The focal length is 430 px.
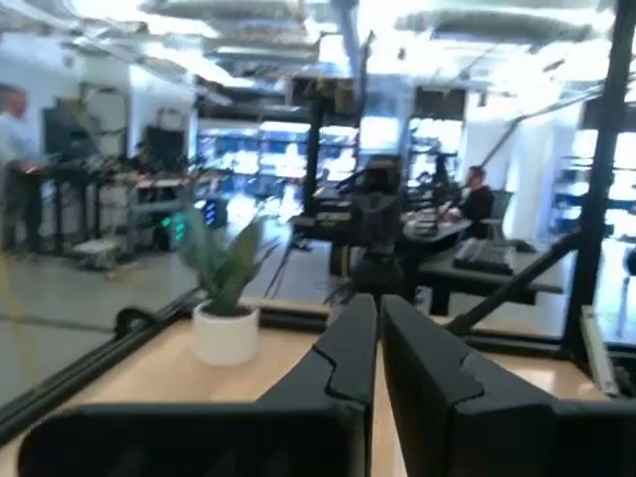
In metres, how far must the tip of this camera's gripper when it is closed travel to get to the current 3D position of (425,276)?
1.047

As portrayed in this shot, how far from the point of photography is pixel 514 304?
1020mm

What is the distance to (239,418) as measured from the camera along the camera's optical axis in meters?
0.035

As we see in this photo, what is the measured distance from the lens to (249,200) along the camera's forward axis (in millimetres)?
4529

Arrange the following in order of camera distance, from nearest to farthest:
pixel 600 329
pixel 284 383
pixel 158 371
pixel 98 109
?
pixel 284 383, pixel 158 371, pixel 600 329, pixel 98 109

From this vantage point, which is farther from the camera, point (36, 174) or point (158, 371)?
point (36, 174)

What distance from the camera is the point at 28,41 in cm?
412.4

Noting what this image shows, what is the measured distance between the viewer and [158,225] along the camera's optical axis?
4516mm

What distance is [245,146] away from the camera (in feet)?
14.819

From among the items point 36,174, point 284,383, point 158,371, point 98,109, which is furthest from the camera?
point 98,109

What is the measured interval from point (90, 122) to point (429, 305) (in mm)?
4085

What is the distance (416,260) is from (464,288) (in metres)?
0.156

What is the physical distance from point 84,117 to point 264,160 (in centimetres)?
167.8

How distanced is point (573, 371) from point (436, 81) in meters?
3.799

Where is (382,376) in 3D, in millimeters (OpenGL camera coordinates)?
(95, -203, -624)

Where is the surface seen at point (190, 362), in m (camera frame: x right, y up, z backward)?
(-0.185, -0.181, -0.634)

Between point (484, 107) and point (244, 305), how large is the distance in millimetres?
3951

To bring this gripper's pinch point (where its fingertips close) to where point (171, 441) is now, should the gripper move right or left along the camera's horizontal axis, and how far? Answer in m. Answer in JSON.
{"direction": "left", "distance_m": 0.028}

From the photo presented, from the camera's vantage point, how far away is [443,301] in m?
1.115

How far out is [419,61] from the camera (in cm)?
401.4

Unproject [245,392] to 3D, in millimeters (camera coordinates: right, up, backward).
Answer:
(-93, -202, -563)

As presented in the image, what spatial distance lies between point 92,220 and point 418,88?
10.783 ft

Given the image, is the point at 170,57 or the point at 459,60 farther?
the point at 170,57

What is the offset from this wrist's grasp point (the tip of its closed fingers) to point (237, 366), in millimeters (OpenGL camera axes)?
(-132, -167, -524)

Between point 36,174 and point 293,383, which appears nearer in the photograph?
point 293,383

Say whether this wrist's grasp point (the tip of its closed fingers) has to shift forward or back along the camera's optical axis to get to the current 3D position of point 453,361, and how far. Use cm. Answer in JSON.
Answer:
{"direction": "back", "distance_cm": 4.0}

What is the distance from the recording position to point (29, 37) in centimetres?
411.9
